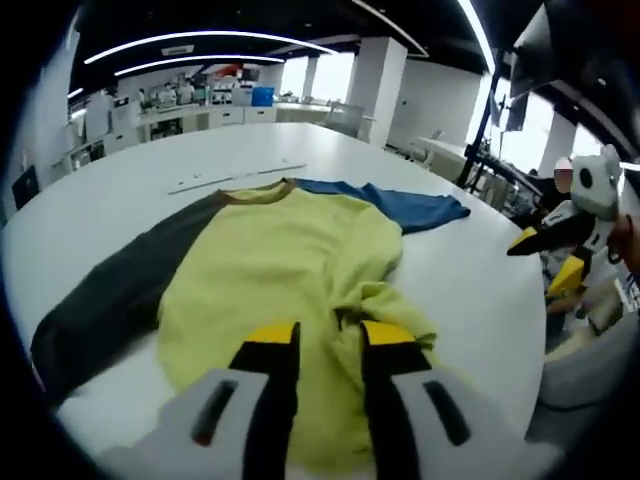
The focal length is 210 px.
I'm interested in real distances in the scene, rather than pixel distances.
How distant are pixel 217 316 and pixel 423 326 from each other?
15.7 centimetres

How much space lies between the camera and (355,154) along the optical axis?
613mm

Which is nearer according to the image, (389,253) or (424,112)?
(389,253)

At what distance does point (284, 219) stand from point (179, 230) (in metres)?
0.141

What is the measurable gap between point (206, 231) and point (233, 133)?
0.630 m

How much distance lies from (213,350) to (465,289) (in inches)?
11.04

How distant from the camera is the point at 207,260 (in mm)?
193

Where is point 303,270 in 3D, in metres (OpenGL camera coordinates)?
(-0.025, -0.035, -0.208)

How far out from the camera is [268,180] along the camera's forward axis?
371 millimetres

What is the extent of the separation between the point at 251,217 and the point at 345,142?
0.601 m

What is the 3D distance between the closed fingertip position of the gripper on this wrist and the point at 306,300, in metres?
0.059

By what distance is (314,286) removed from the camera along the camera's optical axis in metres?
0.195

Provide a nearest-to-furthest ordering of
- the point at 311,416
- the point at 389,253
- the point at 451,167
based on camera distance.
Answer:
the point at 311,416
the point at 389,253
the point at 451,167

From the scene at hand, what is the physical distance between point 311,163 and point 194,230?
0.329 meters

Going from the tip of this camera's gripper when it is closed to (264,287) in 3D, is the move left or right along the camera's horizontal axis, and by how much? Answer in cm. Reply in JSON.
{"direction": "left", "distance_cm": 5.6}

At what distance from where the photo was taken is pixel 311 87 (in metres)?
4.787

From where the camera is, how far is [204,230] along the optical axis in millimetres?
226

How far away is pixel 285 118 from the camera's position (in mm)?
2438

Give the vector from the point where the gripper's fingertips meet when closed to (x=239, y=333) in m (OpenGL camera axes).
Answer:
(-0.067, -0.026, -0.018)

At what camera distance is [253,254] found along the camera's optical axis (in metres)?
0.213

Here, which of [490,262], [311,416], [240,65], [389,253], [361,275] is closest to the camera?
[311,416]

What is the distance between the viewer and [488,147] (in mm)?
548

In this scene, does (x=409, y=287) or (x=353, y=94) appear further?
(x=353, y=94)

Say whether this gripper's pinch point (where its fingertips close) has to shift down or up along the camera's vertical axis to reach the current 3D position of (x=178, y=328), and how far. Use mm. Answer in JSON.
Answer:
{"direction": "down", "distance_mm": 26}

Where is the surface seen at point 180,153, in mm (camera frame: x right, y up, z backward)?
(-423, 235, -460)

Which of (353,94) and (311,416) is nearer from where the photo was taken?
(311,416)

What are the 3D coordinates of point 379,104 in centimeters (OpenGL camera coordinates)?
(101.0, 259.4, -350.3)
